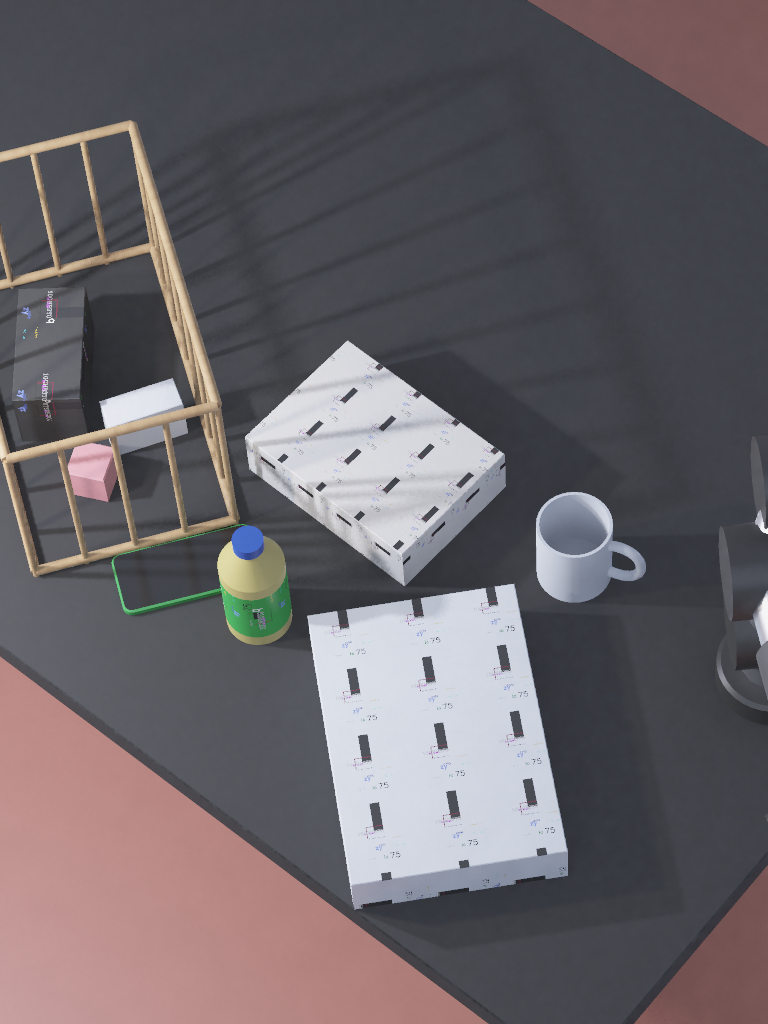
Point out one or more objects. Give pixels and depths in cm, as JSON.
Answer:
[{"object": "mug", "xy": [579, 548], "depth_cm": 331.9}, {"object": "phone", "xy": [171, 571], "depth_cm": 332.2}]

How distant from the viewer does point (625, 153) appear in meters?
3.573

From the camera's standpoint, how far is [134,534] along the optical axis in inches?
130.64

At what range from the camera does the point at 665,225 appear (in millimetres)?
3522

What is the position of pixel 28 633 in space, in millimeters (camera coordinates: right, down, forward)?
(-347, 119, 3302)

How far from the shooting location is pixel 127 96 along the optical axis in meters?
3.643

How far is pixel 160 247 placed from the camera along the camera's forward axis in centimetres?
336.4

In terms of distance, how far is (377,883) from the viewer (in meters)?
3.092

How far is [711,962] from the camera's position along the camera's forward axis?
12.422ft

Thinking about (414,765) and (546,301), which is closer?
(414,765)

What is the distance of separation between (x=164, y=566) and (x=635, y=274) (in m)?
0.586

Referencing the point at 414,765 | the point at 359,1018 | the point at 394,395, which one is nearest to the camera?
the point at 414,765

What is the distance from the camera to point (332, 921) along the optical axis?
383.3 cm

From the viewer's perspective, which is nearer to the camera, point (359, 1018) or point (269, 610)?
point (269, 610)

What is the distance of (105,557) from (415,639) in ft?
1.100

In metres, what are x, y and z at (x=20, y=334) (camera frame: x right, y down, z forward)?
(-0.365, -0.178, 3.394)

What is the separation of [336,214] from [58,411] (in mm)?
390

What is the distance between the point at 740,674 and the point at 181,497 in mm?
566
